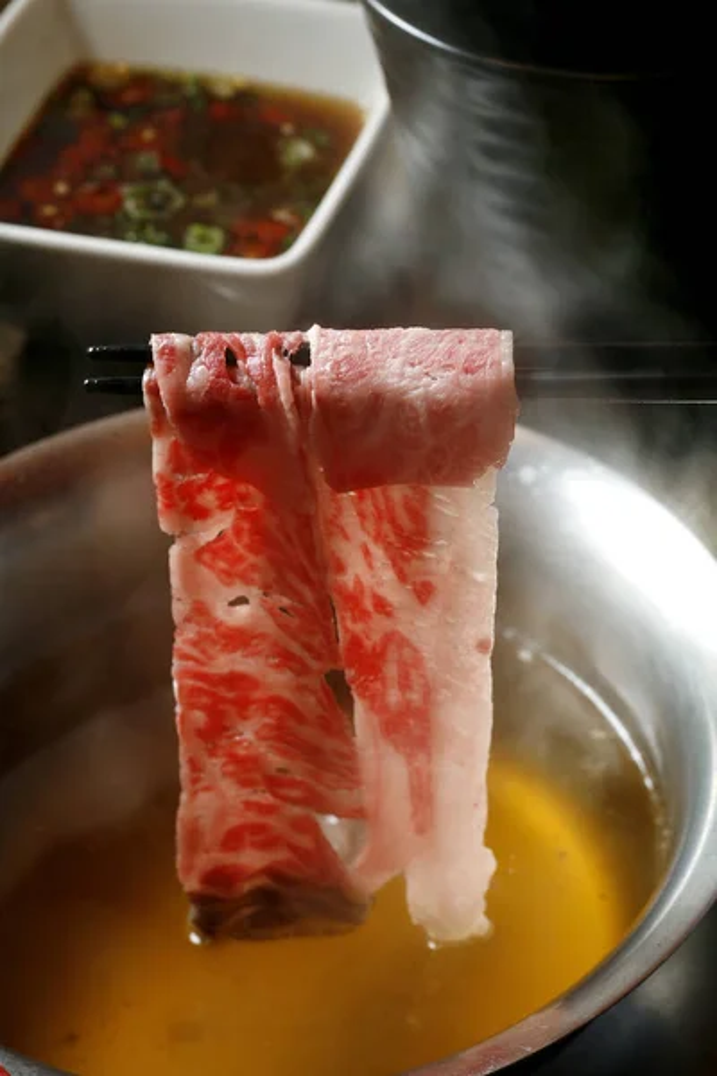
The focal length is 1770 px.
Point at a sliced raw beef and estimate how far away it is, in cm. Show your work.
Position in the image: (275, 635)
Edges: (334, 334), (334, 926)
Apparent span = 926 - 334 = 592 px
True span ~ 14.0 cm
Distance = focal length * true span / apparent span = 1770 * 14.0 / 592 = 41.9 cm
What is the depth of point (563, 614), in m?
0.487
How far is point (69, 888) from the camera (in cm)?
47.1
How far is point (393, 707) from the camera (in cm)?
43.3
